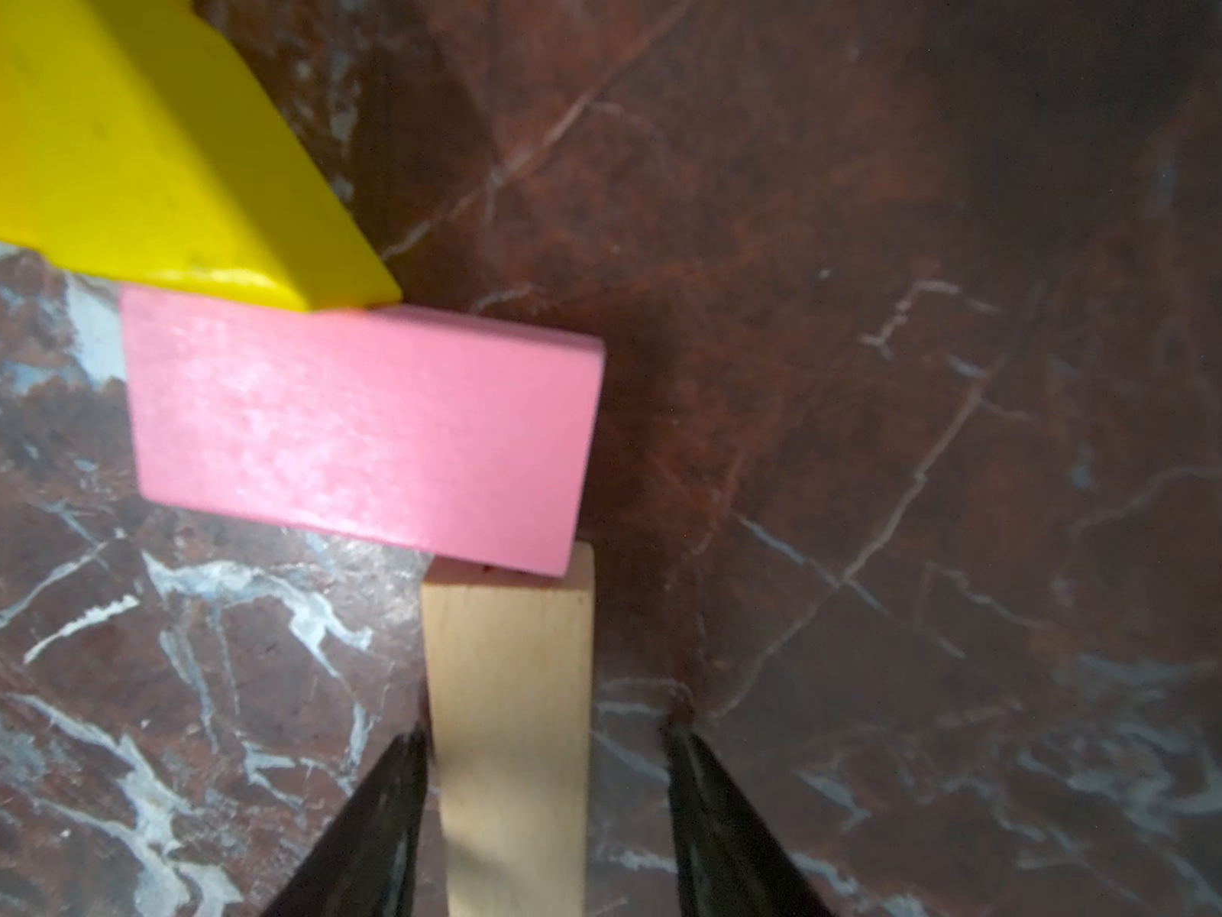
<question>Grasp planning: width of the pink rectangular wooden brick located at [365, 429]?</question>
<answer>Just about 1.1 in.</answer>
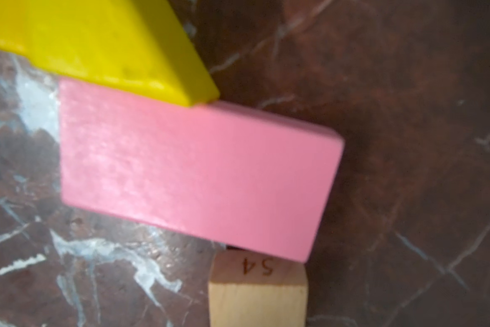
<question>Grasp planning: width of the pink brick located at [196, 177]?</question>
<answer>Just about 1.1 in.</answer>
